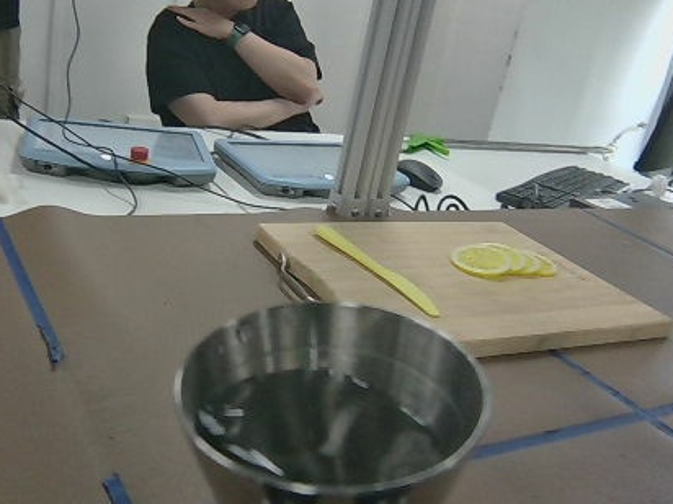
1. How far from the camera would you say the point at 508,354 is, in m? Answer in JSON.
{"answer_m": 0.64}
2. For the seated person at 236,36 and the point at 652,163, how much farther from the camera is the first, in m? Answer in JSON.
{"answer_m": 0.55}
3. I'd like to know the distance between the point at 557,491 and the seated person at 236,36. Report lengths in m. Answer in JSON.
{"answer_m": 1.56}
4. How far do you reckon the point at 141,178 is from the point at 652,163, in m? Answer in JSON.
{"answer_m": 0.83}
